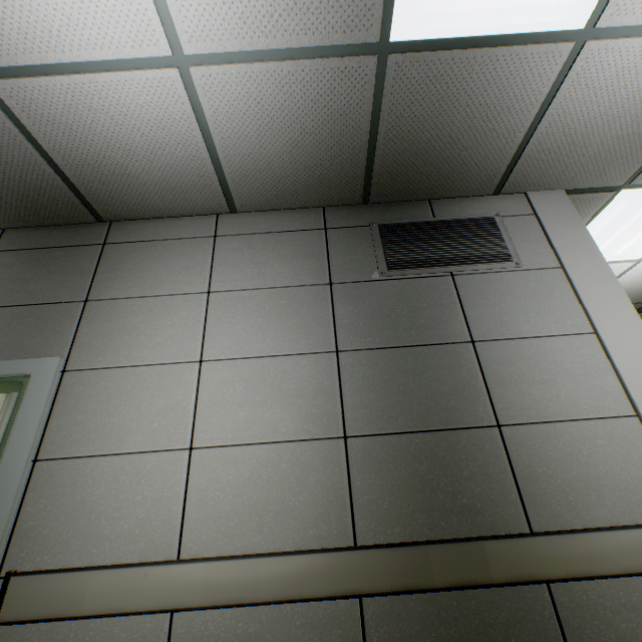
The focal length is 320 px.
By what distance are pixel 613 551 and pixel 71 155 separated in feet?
11.5

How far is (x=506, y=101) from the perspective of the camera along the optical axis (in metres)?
1.85

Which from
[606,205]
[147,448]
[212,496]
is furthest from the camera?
[606,205]

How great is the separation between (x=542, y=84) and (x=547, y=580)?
2466mm

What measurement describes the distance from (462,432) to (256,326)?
132 centimetres

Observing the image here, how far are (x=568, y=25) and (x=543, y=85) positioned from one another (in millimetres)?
266

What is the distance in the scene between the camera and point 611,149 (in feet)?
7.14

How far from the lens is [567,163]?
2248mm

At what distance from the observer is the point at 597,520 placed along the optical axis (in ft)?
4.91

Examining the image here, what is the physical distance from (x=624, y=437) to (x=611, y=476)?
0.23 m

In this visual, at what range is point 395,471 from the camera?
5.29 feet

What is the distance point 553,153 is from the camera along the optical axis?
2176mm

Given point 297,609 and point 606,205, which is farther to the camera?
point 606,205

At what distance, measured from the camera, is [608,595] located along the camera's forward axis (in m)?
1.37

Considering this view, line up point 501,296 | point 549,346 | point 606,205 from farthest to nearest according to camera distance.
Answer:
point 606,205
point 501,296
point 549,346

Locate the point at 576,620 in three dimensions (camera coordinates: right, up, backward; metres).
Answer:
(1.06, -1.25, -1.34)

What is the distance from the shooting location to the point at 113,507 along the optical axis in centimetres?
157

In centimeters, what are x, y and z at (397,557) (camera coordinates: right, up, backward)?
(34, -104, -142)

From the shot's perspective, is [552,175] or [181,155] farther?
[552,175]

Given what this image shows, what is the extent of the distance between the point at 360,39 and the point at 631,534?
8.54 feet

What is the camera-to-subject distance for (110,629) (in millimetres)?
1364

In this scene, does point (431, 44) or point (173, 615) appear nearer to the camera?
point (173, 615)

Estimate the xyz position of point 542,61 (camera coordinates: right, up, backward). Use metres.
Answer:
(1.16, 1.36, -1.68)
